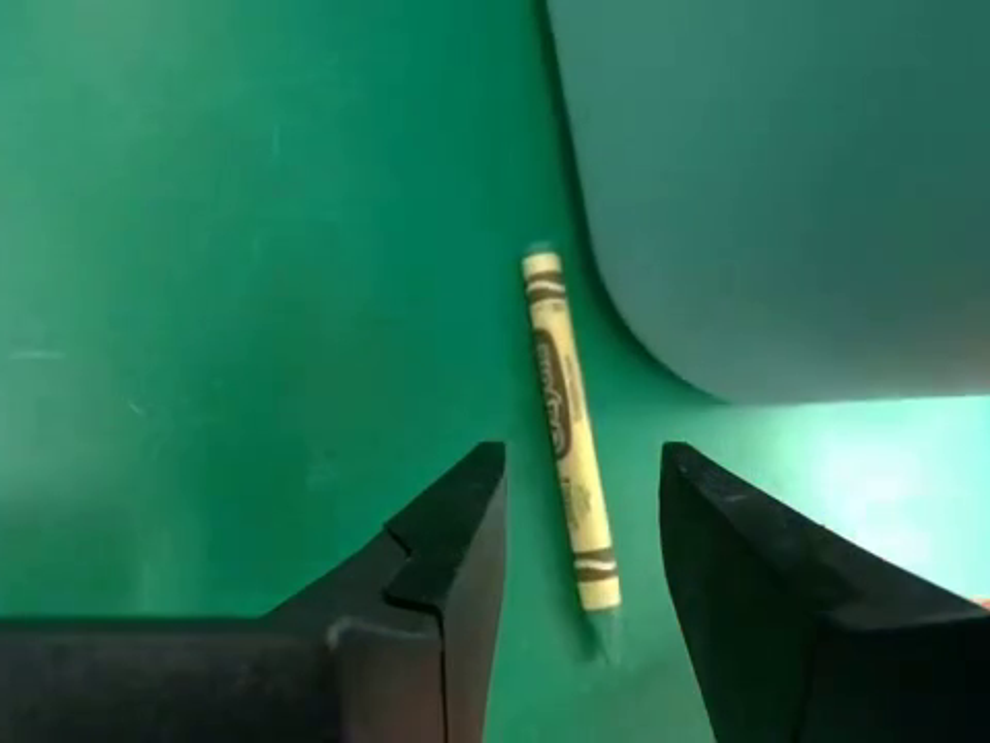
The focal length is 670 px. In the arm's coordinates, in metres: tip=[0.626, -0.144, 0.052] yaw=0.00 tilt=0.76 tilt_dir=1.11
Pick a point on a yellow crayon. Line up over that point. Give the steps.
Yellow crayon: pixel (568, 424)
Where the gripper would land: (512, 506)
Gap right in the image ≈ 0.008 m
Gap up in the image ≈ 0.017 m
Image right, in the arm's axes = (cos(yaw), sin(yaw)) = (cos(0.00), sin(0.00)) = (1.000, 0.000)
Image up, in the arm's axes = (-sin(yaw), cos(yaw)) = (0.000, 1.000)
Move = gap right · image right + gap up · image up = 0.008 · (1.000, 0.000) + 0.017 · (0.000, 1.000) = (0.008, 0.017) m
Goal = tip + move = (0.626, -0.144) + (0.008, 0.017) = (0.634, -0.127) m
Distance to move = √(0.008² + 0.017²) = 0.019 m
Already lined up (within 0.02 m)? 0.019 < 0.02, so yes
